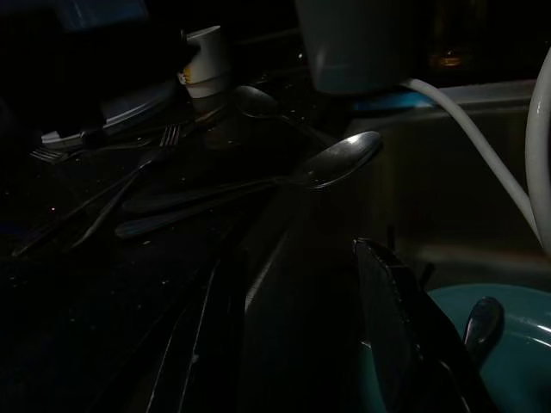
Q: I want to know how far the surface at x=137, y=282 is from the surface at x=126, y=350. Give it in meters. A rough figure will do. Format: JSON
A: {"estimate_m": 0.05}
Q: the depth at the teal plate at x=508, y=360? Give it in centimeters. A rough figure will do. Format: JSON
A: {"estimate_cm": 24}
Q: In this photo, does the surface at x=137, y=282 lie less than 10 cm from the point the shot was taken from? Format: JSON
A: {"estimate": false}
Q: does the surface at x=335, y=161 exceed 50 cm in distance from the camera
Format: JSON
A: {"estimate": false}
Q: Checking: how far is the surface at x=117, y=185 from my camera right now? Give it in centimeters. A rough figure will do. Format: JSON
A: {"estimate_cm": 32}
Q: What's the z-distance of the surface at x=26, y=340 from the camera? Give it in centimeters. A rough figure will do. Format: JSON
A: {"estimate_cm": 18}
